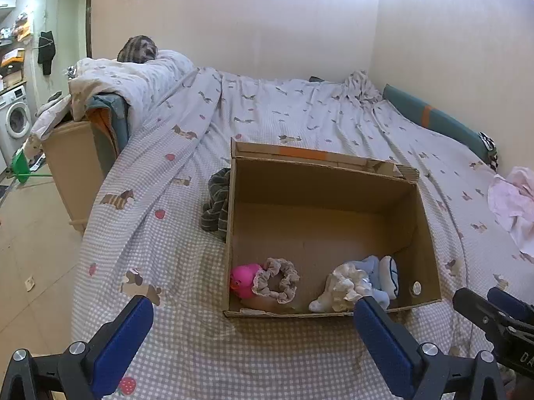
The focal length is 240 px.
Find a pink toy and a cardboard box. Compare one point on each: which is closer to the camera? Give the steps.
Pink toy: pixel (241, 277), depth ≈ 29.1 cm
Cardboard box: pixel (318, 209), depth ≈ 39.2 cm
Comparison: 29.1 < 39.2
Answer: pink toy
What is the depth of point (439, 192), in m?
0.572
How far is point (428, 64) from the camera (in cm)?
93.0
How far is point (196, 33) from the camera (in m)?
1.199
